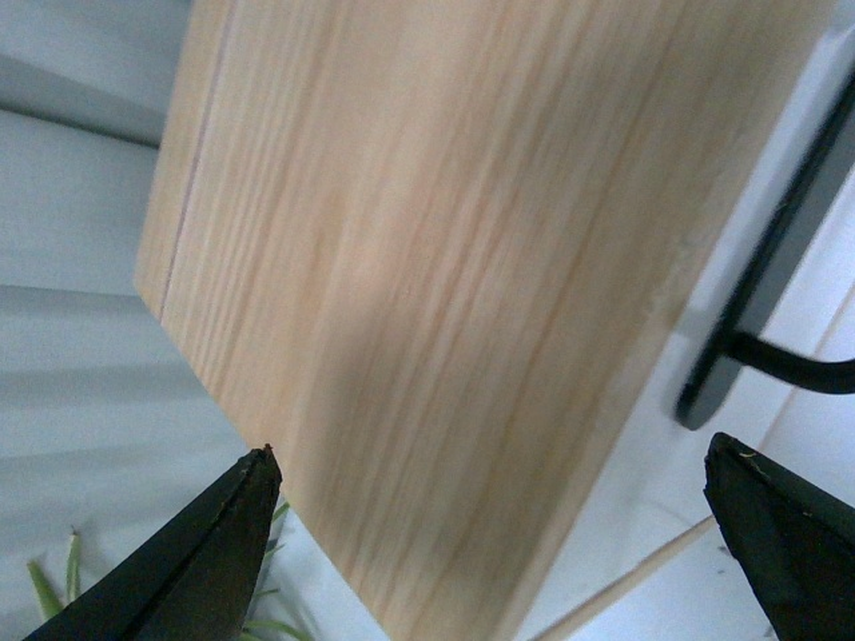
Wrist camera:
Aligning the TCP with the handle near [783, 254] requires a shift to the right.
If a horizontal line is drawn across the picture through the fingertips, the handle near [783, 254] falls above it.
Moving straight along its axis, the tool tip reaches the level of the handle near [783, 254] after 0.027 metres.
